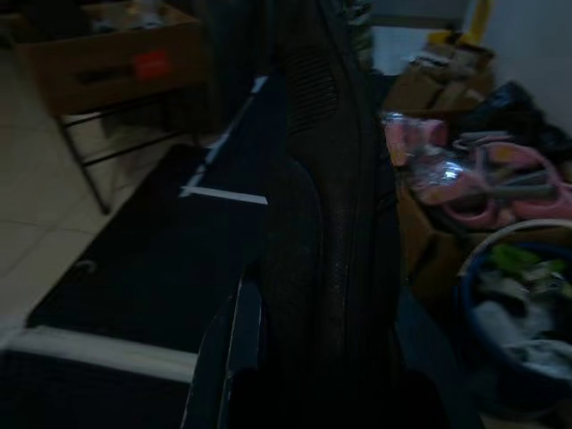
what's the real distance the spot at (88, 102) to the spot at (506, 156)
roughly 106.2 cm
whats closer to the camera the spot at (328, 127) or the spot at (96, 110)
the spot at (328, 127)
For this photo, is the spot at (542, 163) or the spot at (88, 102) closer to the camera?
the spot at (542, 163)
